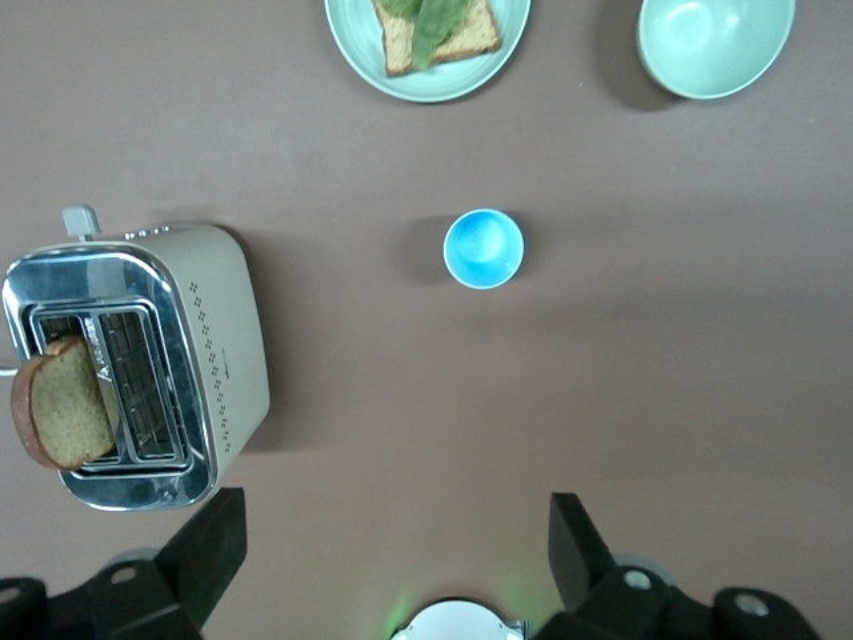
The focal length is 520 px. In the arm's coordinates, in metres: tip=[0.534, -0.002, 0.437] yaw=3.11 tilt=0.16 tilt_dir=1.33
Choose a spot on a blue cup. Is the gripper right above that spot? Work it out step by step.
Blue cup: pixel (484, 243)
Going straight down, the gripper lands at: (434, 284)
Gap right in the picture ≈ 0.057 m
Gap up in the picture ≈ 0.048 m
Picture right, in the arm's axes = (cos(yaw), sin(yaw)) = (cos(3.11), sin(3.11)) = (-1.000, 0.032)
Picture up, in the arm's axes = (-sin(yaw), cos(yaw)) = (-0.032, -1.000)
Move = gap right × picture right + gap up × picture up = 0.057 × (-1.000, 0.032) + 0.048 × (-0.032, -1.000) = (-0.059, -0.046) m
New position = tip + move = (0.534, -0.002) + (-0.059, -0.046) = (0.475, -0.048) m
Distance to move = √((-0.059)² + (-0.046)²) = 0.075 m
Lined up (within 0.02 m)? 0.075 ≥ 0.02, so no
